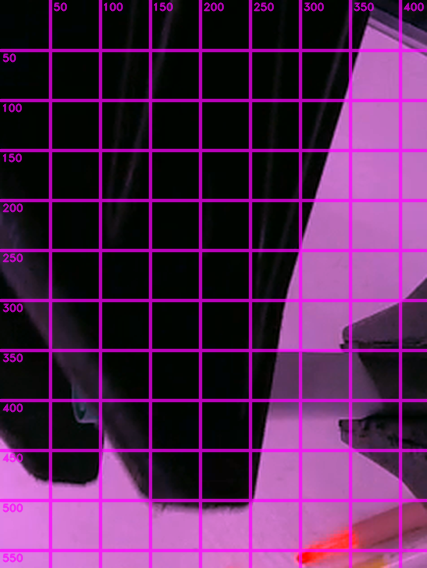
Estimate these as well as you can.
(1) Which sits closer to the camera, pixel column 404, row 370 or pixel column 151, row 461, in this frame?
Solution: pixel column 151, row 461
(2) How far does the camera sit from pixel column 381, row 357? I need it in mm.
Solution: 118
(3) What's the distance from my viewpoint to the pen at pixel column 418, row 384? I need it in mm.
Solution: 124
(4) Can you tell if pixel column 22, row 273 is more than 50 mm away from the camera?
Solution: Yes.
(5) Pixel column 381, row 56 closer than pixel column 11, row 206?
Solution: No.
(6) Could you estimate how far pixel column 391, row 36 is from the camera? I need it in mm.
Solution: 416
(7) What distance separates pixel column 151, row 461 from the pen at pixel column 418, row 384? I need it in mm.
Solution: 62
